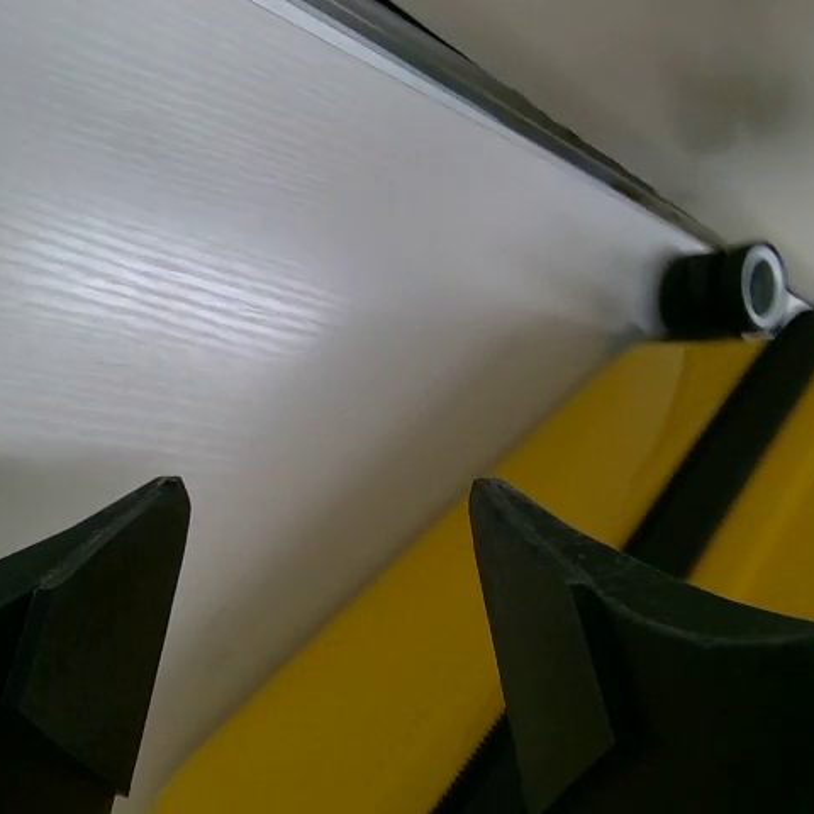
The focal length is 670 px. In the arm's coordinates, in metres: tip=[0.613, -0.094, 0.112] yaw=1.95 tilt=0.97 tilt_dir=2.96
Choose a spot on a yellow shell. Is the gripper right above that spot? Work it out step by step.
Yellow shell: at (484, 679)
Where the gripper would land: (172, 442)
Error right in the image ≈ 0.061 m
Error up in the image ≈ -0.068 m
Image right, in the arm's axes = (cos(yaw), sin(yaw)) = (cos(1.95), sin(1.95)) = (-0.370, 0.929)
Image up, in the arm's axes = (-sin(yaw), cos(yaw)) = (-0.929, -0.370)
Move = error right * image right + error up * image up = 0.061 * (-0.370, 0.929) + (-0.068) * (-0.929, -0.370) = (0.041, 0.082) m
Target = tip + move = (0.613, -0.094) + (0.041, 0.082) = (0.654, -0.012) m
Distance to move = sqrt(0.041^2 + 0.082^2) = 0.092 m
Lined up (within 0.02 m)? 0.092 >= 0.02, so no
